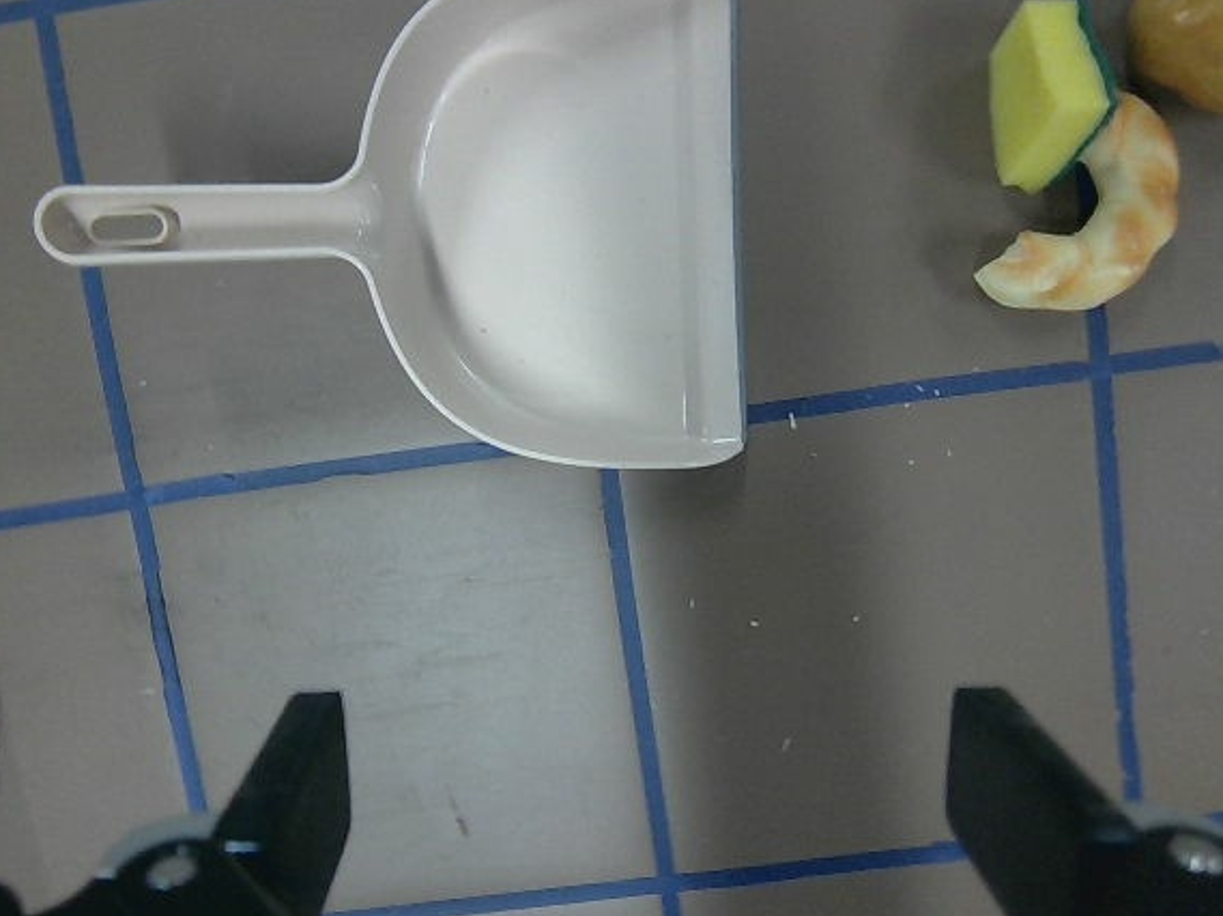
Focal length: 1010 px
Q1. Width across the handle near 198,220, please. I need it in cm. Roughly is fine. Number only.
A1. 3

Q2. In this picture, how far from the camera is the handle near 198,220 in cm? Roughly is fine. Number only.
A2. 42

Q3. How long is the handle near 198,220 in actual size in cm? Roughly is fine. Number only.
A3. 13

